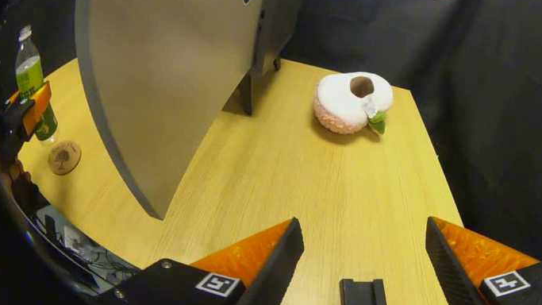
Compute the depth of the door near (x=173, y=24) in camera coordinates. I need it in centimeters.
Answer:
14.5 cm
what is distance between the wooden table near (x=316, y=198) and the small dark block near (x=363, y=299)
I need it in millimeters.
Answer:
175 mm
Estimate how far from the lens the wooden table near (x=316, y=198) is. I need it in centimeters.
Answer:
36.1 cm
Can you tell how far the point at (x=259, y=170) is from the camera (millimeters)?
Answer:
391 mm
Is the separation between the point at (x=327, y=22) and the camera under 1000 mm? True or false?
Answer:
true
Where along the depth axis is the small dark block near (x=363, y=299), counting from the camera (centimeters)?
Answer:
23.5 cm
